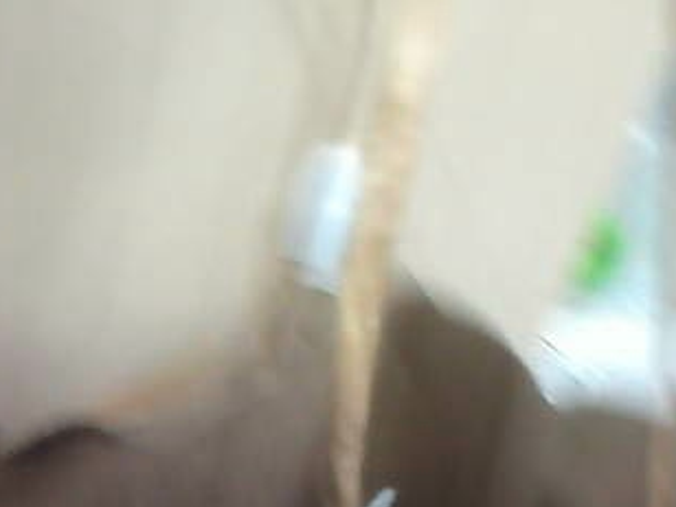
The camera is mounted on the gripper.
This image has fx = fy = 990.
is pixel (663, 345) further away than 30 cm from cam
Yes.
